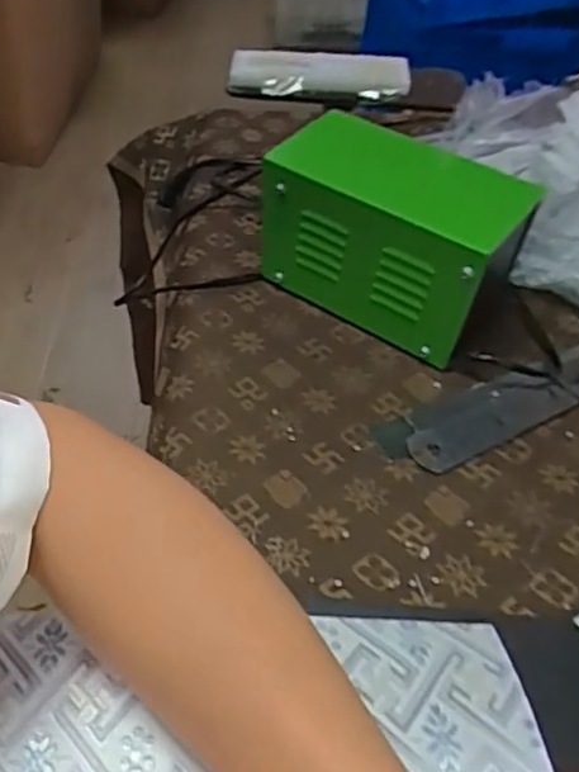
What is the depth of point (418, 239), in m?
0.484
